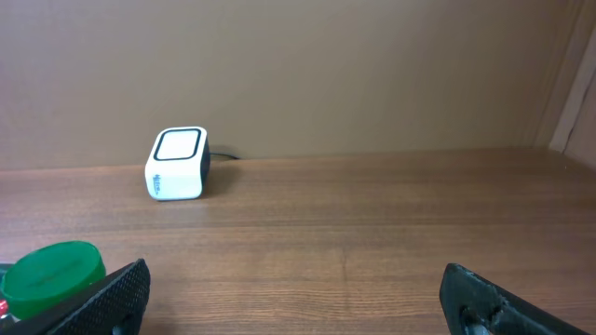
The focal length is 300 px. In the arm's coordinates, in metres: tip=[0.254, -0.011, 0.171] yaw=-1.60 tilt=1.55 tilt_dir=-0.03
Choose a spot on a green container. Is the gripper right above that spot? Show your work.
Green container: pixel (52, 274)
Spot straight below the gripper: below the picture
Gap right in the picture ~ -0.202 m
Gap up in the picture ~ 0.110 m
Picture right, in the arm's axes = (cos(yaw), sin(yaw)) = (cos(-1.60), sin(-1.60)) = (-0.029, -1.000)
Picture up, in the arm's axes = (-sin(yaw), cos(yaw)) = (1.000, -0.029)
Move = gap right * picture right + gap up * picture up = -0.202 * (-0.029, -1.000) + 0.110 * (1.000, -0.029) = (0.116, 0.199) m
Goal = tip + move = (0.254, -0.011) + (0.116, 0.199) = (0.370, 0.188) m
Length of the move = sqrt(0.116**2 + 0.199**2) = 0.230 m
Lined up (within 0.02 m)? 0.230 >= 0.02, so no
